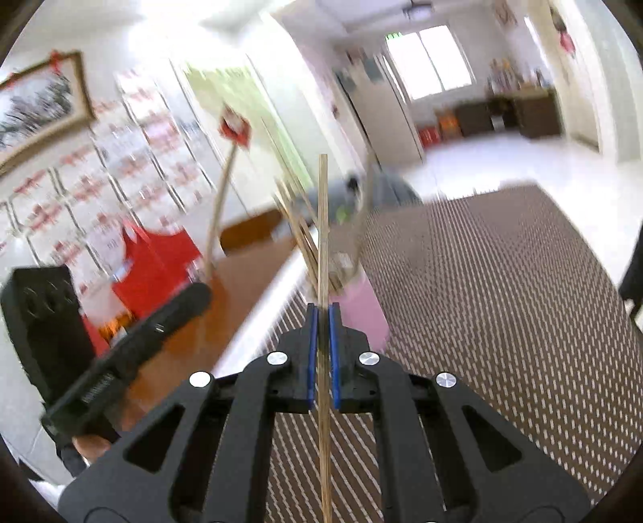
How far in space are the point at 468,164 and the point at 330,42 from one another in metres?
3.059

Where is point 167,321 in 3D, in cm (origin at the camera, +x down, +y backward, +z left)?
(4.6, -13.2, 9.8)

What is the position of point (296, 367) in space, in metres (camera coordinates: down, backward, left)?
(0.042, -0.081, 0.009)

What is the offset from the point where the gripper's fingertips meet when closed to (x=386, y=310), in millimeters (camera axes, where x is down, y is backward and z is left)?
(54, -227, -95)

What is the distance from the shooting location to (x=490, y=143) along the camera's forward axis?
9.628ft

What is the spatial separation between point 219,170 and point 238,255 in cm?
83.9

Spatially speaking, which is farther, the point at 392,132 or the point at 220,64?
the point at 392,132

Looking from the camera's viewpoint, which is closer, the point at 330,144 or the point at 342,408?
the point at 342,408

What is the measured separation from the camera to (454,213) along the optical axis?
48.3 cm

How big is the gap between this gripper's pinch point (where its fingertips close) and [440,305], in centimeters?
24.9

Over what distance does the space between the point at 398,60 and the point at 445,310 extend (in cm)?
486.9

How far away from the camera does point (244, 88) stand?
1.776 m

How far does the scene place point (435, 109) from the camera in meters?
3.679

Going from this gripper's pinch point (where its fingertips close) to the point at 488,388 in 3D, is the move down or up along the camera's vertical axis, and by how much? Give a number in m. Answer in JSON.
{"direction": "down", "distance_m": 0.106}

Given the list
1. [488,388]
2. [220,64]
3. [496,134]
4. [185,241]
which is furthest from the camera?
[496,134]

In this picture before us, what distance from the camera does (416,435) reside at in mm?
47

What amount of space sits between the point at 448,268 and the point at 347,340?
0.332 m

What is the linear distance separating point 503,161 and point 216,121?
9.815 ft

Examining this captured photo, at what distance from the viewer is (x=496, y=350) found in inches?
8.40

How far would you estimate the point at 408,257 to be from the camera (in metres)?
0.440

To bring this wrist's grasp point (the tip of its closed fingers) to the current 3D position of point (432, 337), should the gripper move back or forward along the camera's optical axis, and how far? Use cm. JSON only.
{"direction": "forward", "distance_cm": 14.7}

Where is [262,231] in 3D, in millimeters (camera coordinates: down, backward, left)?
(-77, -1056, 255)

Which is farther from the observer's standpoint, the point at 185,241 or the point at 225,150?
the point at 225,150

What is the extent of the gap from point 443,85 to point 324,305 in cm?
495.7

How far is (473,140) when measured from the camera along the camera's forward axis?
333.8 cm

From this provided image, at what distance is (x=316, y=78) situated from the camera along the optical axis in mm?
2182

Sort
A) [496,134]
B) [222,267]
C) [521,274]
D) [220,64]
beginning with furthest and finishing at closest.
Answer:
[496,134] > [220,64] > [222,267] > [521,274]
